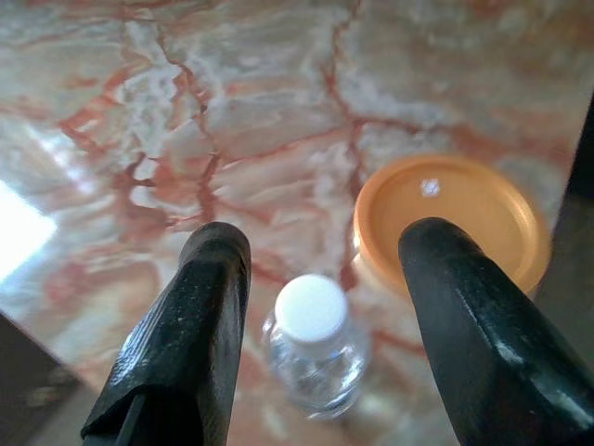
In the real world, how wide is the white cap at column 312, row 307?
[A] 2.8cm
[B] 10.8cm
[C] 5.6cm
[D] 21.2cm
A
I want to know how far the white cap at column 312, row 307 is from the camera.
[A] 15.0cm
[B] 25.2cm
A
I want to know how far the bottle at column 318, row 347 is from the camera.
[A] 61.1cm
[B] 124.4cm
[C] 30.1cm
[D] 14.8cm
D
